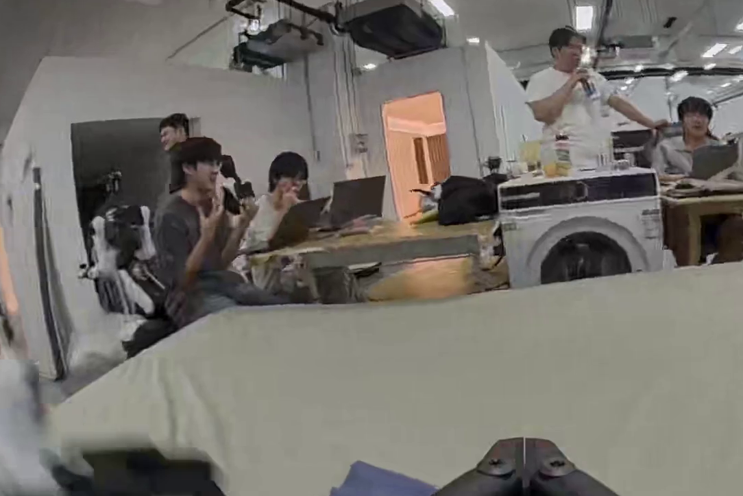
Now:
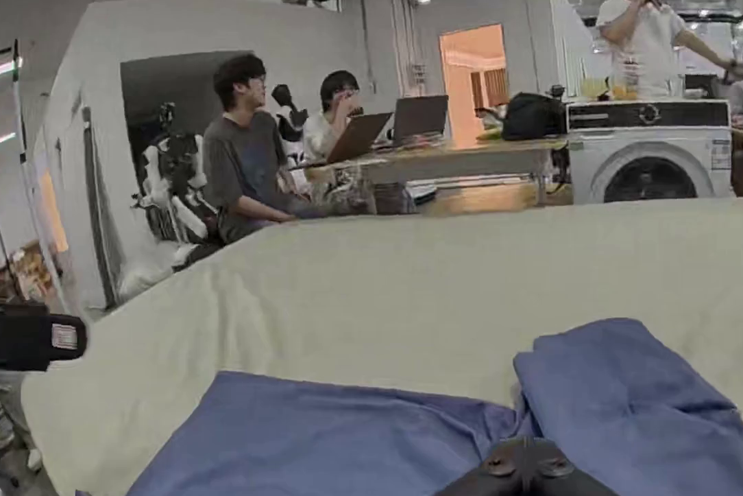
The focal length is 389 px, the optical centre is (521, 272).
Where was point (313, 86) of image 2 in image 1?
[258, 164]
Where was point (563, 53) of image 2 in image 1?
[501, 118]
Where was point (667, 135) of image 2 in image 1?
[598, 209]
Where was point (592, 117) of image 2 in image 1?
[524, 197]
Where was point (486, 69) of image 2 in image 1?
[428, 135]
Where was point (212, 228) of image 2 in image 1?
[159, 305]
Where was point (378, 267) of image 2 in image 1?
[320, 368]
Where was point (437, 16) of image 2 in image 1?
[379, 83]
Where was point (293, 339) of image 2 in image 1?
[244, 448]
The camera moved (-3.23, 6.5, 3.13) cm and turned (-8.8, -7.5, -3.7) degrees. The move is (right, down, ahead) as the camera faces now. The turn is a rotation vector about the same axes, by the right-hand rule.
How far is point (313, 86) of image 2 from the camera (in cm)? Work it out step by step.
Match in image 1: (258, 164)
Lens distortion: too large to triangulate
Depth by eye ≈ 470.3 cm
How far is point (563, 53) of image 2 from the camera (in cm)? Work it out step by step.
Match in image 1: (501, 118)
Lens distortion: too large to triangulate
Depth by eye ≈ 584.0 cm
